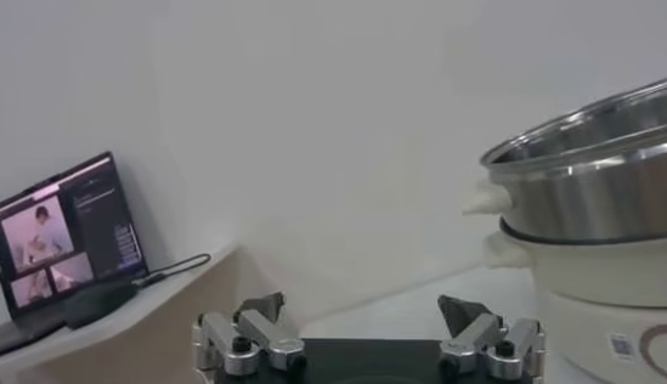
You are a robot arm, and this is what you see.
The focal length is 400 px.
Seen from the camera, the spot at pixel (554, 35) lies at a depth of 0.623 m.
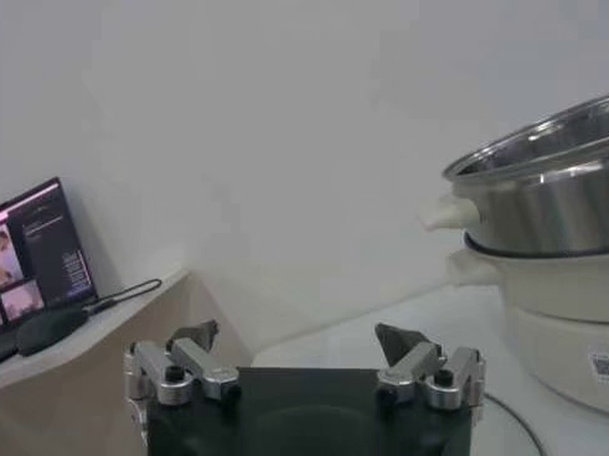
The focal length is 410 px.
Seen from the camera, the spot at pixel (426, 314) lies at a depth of 0.642 m.
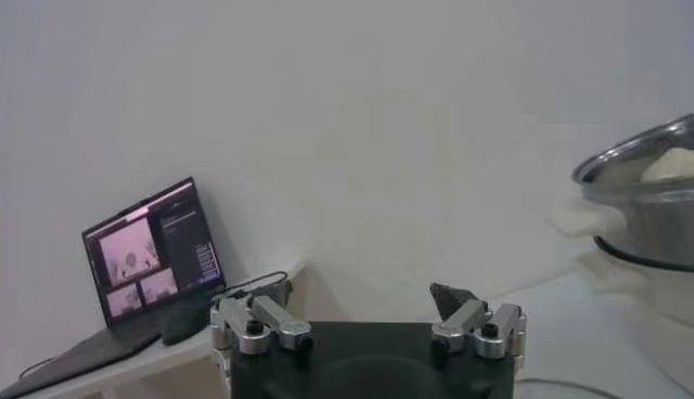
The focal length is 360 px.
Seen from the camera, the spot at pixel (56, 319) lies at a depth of 0.969 m.
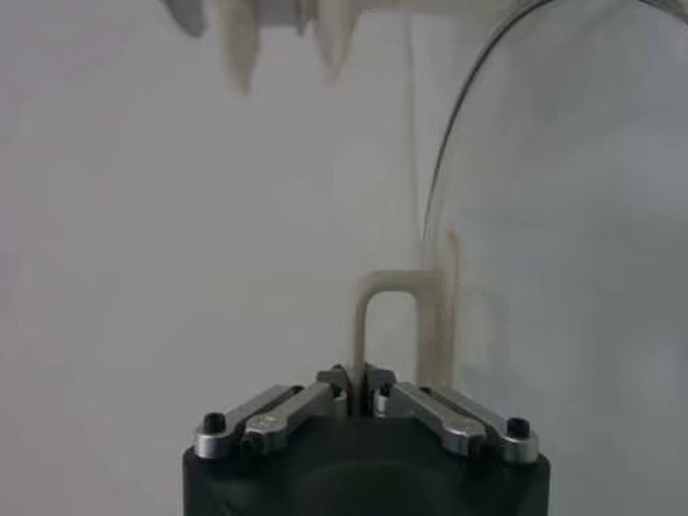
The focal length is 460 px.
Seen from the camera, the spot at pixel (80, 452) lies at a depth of 0.584 m.
